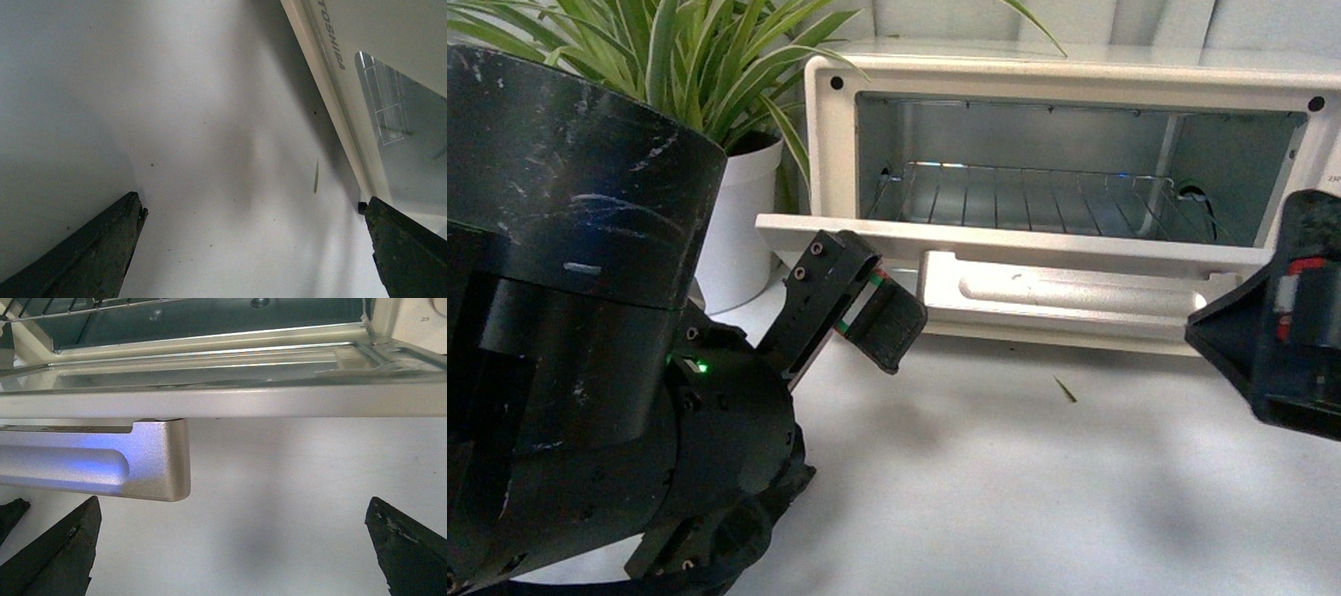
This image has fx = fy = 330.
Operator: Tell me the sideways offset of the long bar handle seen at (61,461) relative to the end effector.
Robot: 6.3 cm to the left
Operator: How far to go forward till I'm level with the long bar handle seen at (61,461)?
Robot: 3.1 cm
